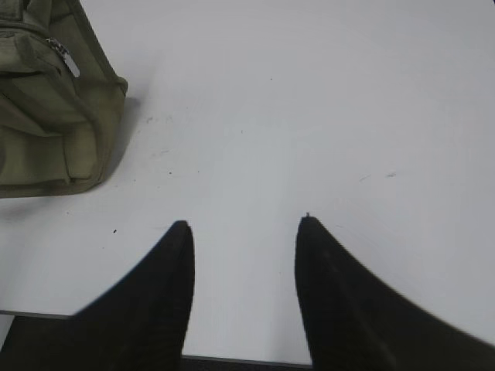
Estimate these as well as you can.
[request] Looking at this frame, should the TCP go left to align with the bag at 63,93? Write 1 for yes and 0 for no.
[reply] 1
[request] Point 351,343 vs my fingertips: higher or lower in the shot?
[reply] lower
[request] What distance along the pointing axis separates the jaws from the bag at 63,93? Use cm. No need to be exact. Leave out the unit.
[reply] 24
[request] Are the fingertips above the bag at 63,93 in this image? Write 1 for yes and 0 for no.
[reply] 0
